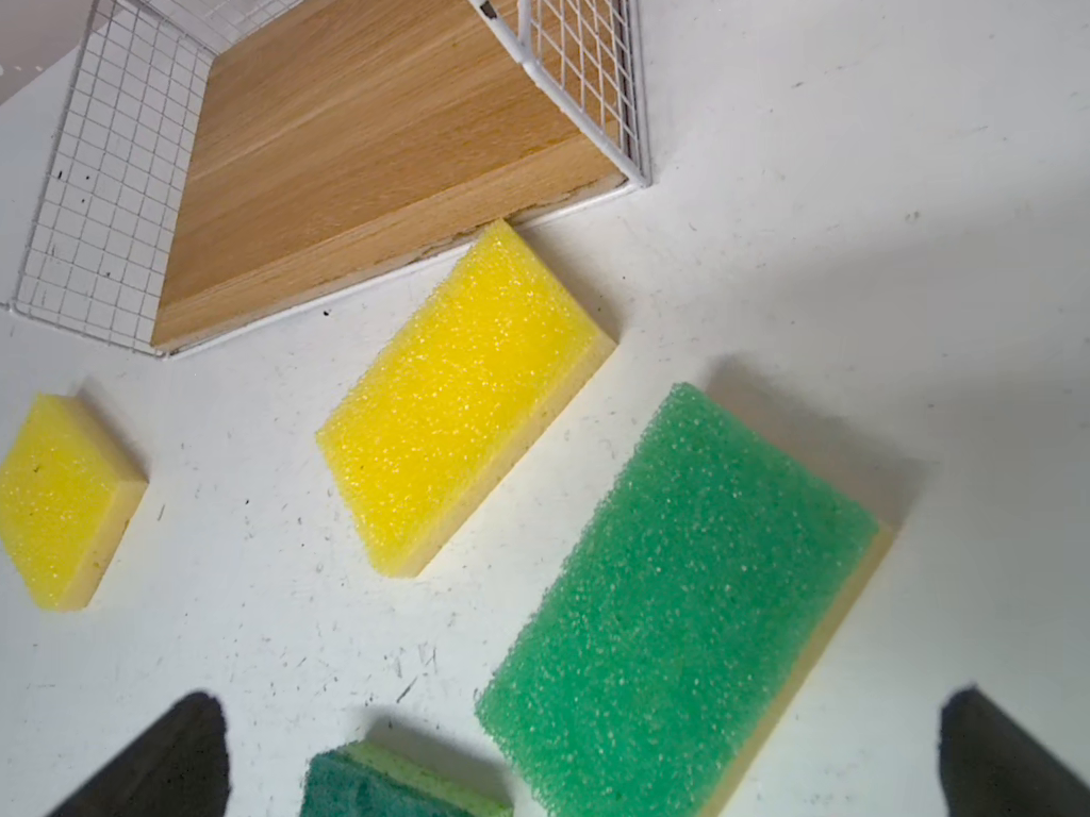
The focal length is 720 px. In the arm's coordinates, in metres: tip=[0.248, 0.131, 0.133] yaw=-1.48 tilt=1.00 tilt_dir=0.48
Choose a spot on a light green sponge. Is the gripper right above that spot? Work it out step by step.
Light green sponge: at (679, 638)
Where the gripper would land: (802, 694)
Error right in the picture ≈ -0.028 m
Error up in the picture ≈ 0.013 m
Picture right, in the arm's axes = (cos(yaw), sin(yaw)) = (cos(-1.48), sin(-1.48)) = (0.091, -0.996)
Picture up, in the arm's axes = (-sin(yaw), cos(yaw)) = (0.996, 0.091)
Move = error right * picture right + error up * picture up = -0.028 * (0.091, -0.996) + 0.013 * (0.996, 0.091) = (0.010, 0.029) m
Target = tip + move = (0.248, 0.131) + (0.010, 0.029) = (0.258, 0.160) m
Length of the move = sqrt(0.010^2 + 0.029^2) = 0.031 m
Lined up (within 0.02 m)? 0.031 >= 0.02, so no
